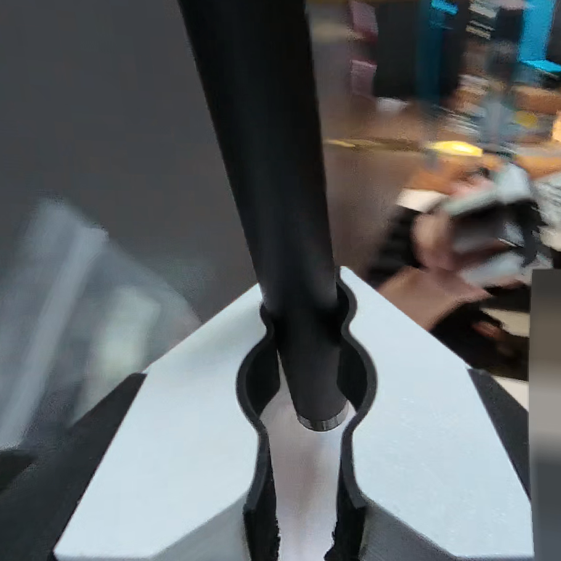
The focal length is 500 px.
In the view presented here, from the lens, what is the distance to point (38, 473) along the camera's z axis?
76 mm

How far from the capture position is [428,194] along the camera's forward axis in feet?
1.780

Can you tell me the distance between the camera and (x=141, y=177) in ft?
0.364

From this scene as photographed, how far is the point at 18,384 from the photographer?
8.6cm

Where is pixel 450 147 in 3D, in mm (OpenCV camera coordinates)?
(69, -52, 198)

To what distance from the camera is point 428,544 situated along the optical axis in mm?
61

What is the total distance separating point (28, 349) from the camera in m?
0.087

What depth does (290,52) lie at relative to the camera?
67 mm

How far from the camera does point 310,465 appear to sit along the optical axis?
262 mm

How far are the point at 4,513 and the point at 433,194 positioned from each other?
21.50 inches

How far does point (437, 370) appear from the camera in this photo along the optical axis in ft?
0.305

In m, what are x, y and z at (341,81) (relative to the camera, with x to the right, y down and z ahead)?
(0.029, -0.088, 0.230)

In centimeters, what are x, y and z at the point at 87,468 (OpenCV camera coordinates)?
(-2.9, 2.9, 7.6)
